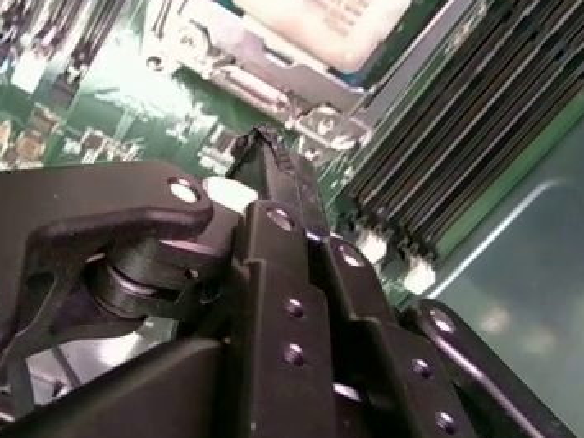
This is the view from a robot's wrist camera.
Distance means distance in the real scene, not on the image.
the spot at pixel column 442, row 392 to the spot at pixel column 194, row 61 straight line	12 centimeters
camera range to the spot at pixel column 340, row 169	21 centimeters
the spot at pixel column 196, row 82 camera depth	19 centimeters
